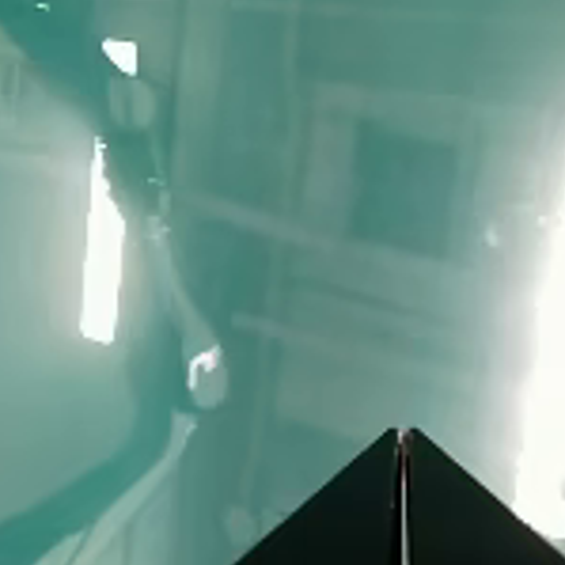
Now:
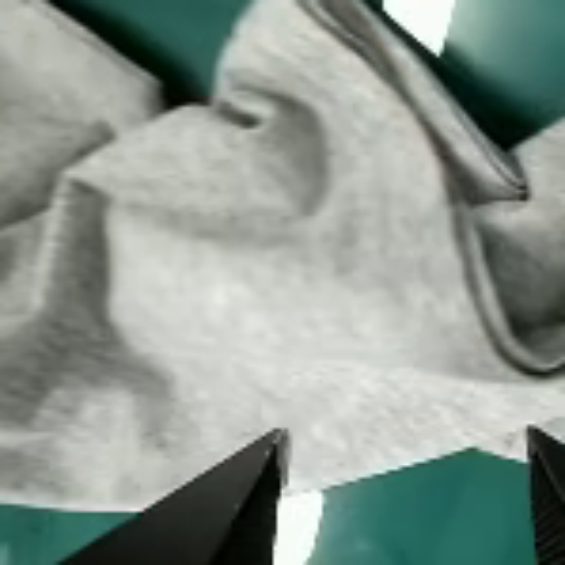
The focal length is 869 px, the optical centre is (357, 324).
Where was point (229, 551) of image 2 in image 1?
on the gripper
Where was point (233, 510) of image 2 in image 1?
on the gripper
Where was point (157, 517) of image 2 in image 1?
on the gripper
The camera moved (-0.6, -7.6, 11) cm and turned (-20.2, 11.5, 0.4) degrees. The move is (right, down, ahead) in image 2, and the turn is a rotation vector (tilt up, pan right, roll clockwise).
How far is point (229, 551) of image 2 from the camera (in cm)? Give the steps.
In image 1: it moves with the camera, so can't triangulate
Depth by eye ≈ 13.1 cm
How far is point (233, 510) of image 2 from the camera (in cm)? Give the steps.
In image 1: it moves with the camera, so can't triangulate
Depth by eye ≈ 13.3 cm
